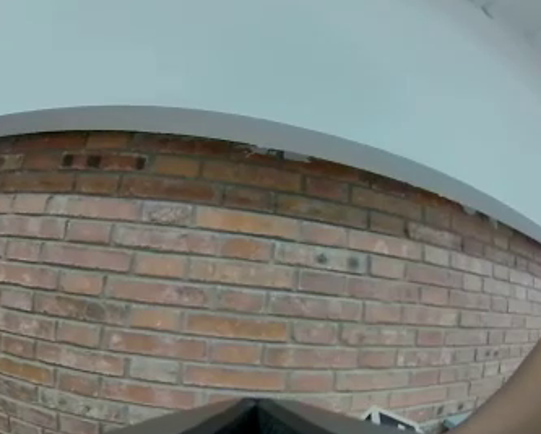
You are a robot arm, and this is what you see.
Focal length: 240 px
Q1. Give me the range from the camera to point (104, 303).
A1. roughly 0.431 m

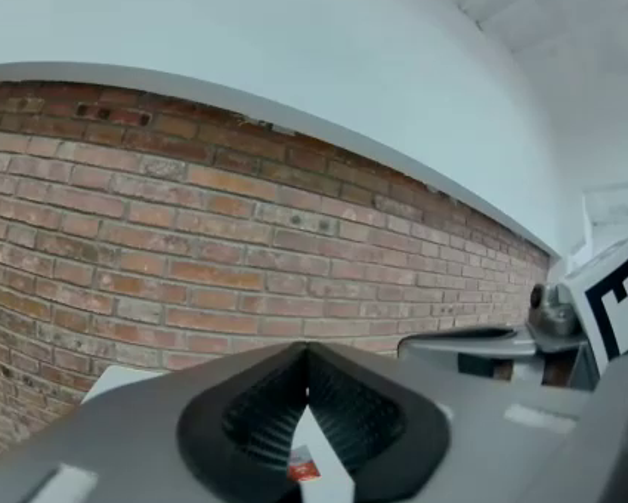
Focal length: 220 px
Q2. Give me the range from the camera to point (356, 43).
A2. roughly 0.475 m

